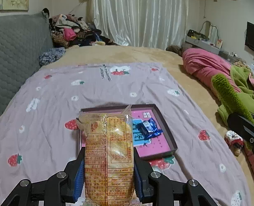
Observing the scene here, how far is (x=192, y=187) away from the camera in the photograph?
0.199 feet

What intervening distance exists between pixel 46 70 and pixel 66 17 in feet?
4.36

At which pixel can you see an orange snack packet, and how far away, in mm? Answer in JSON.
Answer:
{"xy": [110, 157], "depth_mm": 90}

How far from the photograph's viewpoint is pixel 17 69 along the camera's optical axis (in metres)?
0.63

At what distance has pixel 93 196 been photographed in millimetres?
74

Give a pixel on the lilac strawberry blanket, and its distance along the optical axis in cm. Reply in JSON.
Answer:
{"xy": [39, 137], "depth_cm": 36.3}

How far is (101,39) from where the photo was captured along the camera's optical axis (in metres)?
1.99

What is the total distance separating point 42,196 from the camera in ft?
0.16

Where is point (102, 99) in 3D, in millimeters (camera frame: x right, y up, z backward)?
(-109, 17, -558)

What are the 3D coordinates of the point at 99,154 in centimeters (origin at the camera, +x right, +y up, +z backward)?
(-2.0, -4.0, -9.0)

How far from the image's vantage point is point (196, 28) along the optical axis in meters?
2.58

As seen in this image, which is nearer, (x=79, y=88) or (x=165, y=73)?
(x=79, y=88)

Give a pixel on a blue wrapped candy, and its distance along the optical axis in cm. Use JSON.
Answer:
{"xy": [148, 128], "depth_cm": 43.1}

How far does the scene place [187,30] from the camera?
102.35 inches

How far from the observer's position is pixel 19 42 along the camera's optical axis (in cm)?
65.0

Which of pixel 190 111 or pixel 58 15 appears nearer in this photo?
pixel 190 111

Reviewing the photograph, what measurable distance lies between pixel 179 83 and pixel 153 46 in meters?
2.21

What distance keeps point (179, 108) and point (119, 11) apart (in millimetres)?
2321

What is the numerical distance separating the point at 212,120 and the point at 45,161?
0.73 meters

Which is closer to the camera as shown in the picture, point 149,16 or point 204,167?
point 204,167
